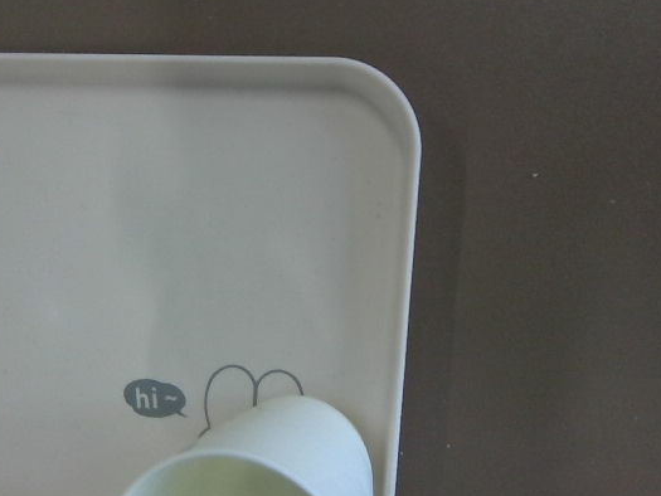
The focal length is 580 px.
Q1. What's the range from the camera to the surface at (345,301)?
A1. 23.2 cm

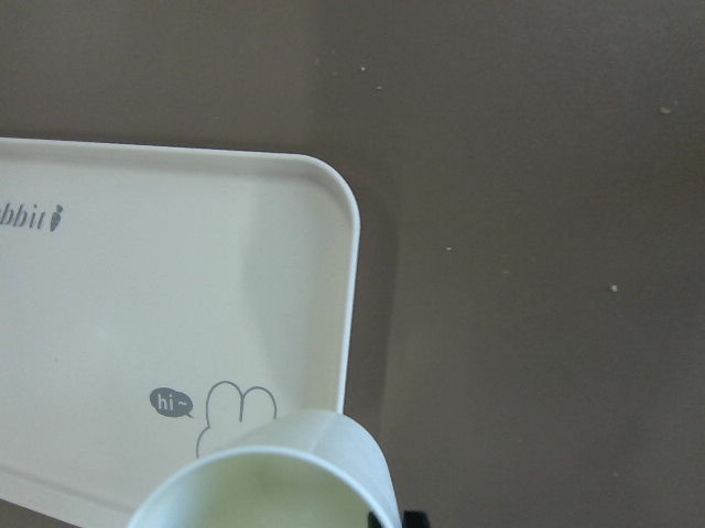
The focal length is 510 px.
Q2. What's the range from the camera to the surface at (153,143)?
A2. 28.2 cm

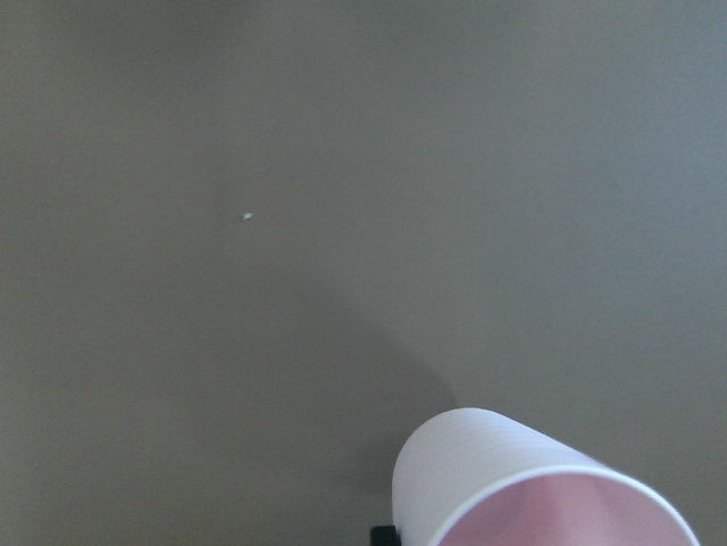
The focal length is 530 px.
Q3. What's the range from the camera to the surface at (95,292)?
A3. 21.3 cm

